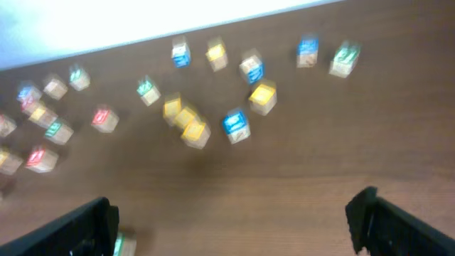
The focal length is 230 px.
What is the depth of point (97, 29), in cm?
60.9
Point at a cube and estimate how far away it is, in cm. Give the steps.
Position in the image: (343, 63)
Endpoints: (336, 54), (355, 64)
Apparent size = √((355 - 336)² + (64 - 54)²) = 21 px
Actual size ≈ 3.4 cm
Depth = focal length × actual size / apparent size = 230 × 3.4 / 21 = 37.2 cm
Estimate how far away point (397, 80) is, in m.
0.366
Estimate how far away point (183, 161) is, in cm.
38.2
